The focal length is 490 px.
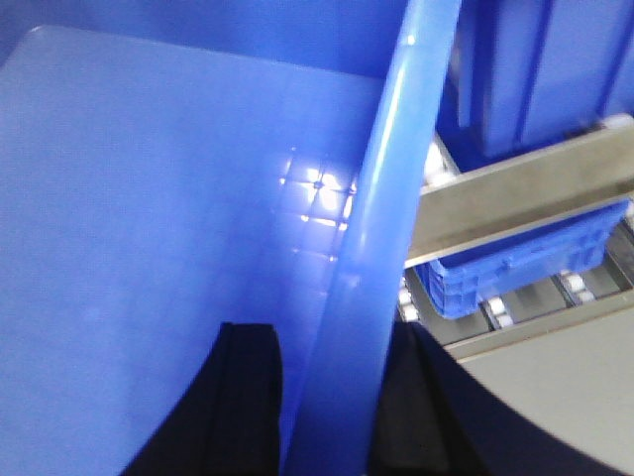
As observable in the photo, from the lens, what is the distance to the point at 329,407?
0.314ft

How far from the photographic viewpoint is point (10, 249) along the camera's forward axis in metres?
0.29

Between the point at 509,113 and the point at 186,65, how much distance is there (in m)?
0.25

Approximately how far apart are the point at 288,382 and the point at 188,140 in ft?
0.57

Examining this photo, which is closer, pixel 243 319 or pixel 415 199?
pixel 415 199

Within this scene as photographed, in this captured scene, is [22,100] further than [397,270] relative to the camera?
Yes

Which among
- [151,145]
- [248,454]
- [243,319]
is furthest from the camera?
[151,145]

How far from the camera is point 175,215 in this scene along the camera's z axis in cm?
29.6

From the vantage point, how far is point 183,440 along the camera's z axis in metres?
0.08

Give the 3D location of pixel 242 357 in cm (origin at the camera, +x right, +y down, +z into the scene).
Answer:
(-1.5, 2.7, 9.7)

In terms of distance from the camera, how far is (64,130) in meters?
0.33

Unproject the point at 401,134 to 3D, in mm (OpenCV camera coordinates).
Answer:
(19, -20, 113)

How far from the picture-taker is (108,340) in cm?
26.4

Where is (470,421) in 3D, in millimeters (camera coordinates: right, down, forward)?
(24, 31, 77)

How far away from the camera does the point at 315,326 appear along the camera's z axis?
0.24 metres

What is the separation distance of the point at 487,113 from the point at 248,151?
0.20m

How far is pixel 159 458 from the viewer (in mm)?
74

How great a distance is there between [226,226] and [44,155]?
0.451 ft

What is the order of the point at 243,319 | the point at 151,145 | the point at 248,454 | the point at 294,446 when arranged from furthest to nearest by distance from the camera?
the point at 151,145
the point at 243,319
the point at 294,446
the point at 248,454

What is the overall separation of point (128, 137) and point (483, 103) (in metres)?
0.27

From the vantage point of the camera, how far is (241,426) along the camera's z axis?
0.261 feet

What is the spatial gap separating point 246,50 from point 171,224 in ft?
0.44
